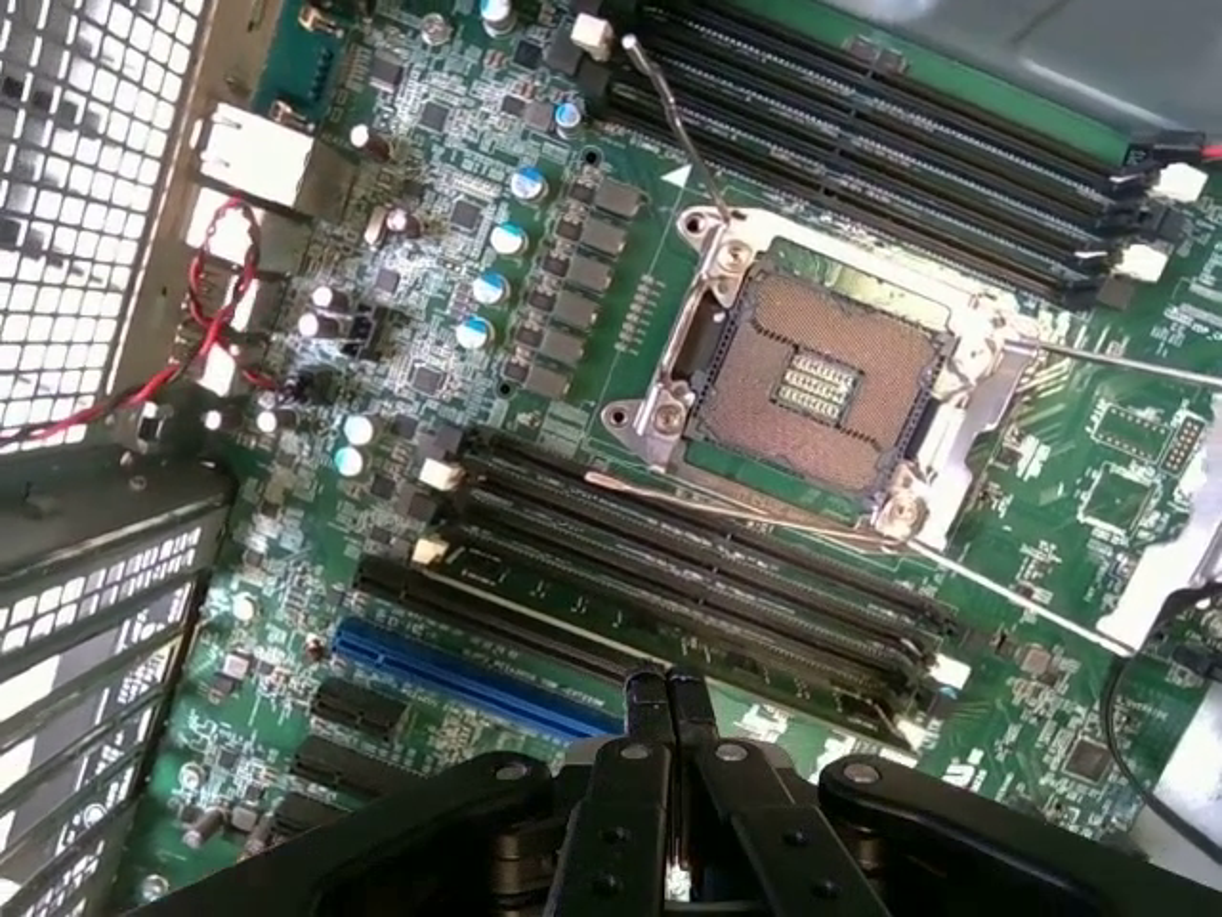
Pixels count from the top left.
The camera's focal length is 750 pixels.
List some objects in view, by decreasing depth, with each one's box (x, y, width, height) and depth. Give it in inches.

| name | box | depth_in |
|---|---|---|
| black cable | [1100, 653, 122, 212] | 8.6 |
| green motherboard | [113, 0, 1109, 909] | 8.2 |

